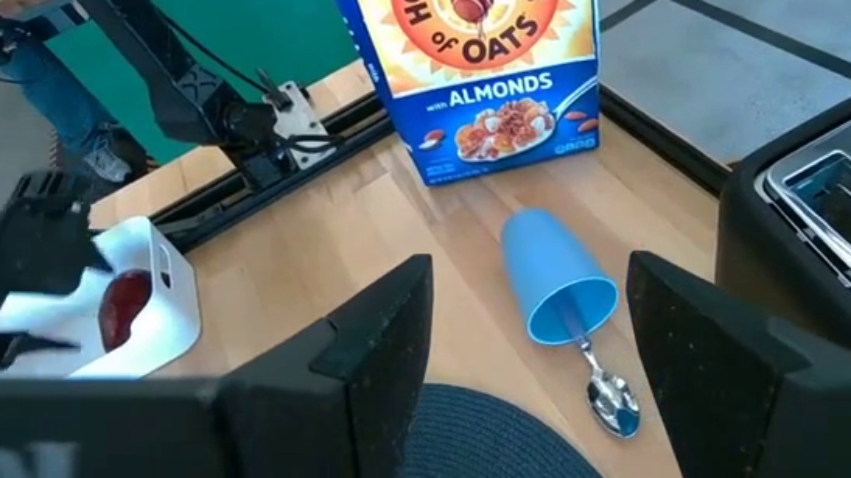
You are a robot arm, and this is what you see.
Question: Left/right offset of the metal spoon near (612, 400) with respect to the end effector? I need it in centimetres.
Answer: Right: 9.0 centimetres

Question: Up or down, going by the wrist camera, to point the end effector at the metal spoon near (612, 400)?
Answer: Down

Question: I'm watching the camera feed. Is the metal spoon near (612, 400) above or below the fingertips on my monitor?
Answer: Below

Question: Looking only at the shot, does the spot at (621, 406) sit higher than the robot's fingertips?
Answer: No

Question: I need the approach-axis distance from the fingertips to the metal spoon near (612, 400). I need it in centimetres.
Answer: Approx. 20.3 centimetres

